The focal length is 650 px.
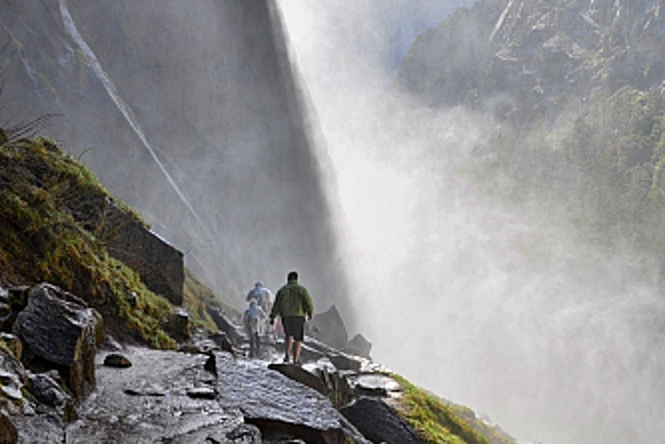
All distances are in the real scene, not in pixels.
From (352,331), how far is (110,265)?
5560 cm

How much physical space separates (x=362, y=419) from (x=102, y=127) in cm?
2780

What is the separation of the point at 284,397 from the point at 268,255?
47184mm

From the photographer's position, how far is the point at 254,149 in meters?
54.6

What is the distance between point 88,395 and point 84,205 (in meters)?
6.45

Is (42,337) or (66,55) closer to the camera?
(42,337)

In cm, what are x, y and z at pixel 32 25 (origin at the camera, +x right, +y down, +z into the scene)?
(-1352, -899, 3081)

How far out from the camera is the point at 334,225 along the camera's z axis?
7359 centimetres

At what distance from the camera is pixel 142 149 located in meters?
36.7

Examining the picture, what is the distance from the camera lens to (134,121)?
37964 millimetres

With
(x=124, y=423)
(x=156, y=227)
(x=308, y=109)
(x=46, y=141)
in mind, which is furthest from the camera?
(x=308, y=109)

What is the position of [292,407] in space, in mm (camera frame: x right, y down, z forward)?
(-466, 2270, 8157)

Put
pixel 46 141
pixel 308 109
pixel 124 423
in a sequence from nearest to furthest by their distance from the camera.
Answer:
1. pixel 124 423
2. pixel 46 141
3. pixel 308 109

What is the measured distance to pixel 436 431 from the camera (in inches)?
476

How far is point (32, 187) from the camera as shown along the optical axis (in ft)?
35.5

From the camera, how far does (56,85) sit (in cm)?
3152

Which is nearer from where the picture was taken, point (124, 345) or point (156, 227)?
point (124, 345)

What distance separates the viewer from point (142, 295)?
12.3 meters

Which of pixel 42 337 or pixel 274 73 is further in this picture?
pixel 274 73

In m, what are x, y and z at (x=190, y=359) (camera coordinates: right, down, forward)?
(-1.99, 1.94, 9.57)

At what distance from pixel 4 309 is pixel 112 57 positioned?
34039 millimetres

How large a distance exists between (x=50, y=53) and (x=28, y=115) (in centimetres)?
419

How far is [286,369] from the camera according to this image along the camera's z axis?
1017 centimetres
